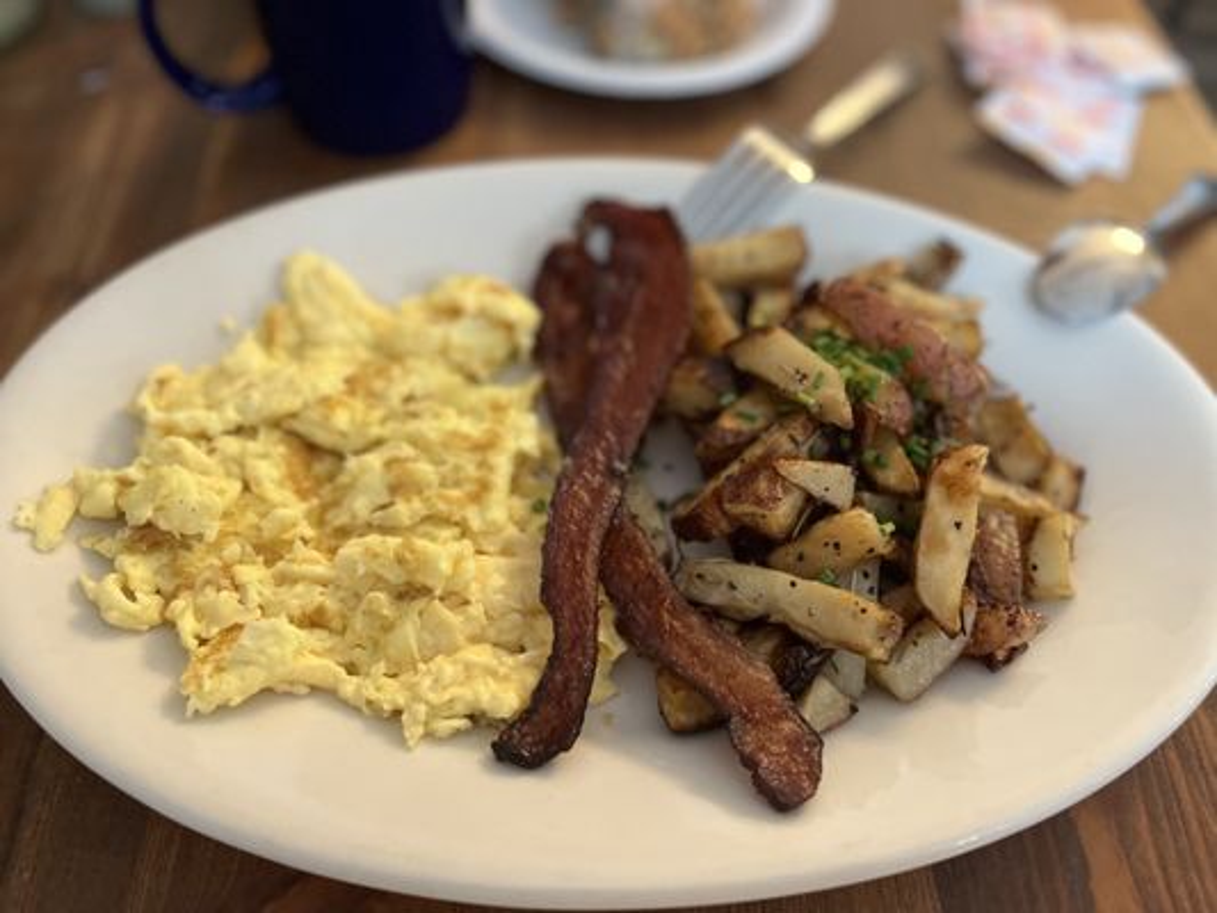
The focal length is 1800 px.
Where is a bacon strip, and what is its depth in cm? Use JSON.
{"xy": [651, 583], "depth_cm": 45.3}
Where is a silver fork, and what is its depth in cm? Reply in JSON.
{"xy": [793, 156], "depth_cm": 57.1}
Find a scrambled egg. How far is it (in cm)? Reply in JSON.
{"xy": [341, 510], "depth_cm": 47.2}
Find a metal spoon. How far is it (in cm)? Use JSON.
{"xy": [1115, 259], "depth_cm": 54.0}
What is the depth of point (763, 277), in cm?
52.5
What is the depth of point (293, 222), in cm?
54.0
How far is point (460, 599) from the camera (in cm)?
45.3
